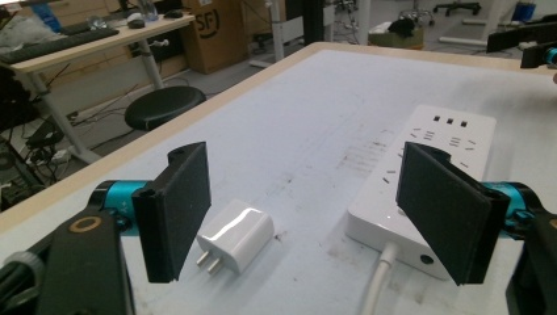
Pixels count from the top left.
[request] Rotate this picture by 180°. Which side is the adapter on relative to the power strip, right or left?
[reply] Right
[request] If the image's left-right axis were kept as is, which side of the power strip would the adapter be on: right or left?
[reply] Left
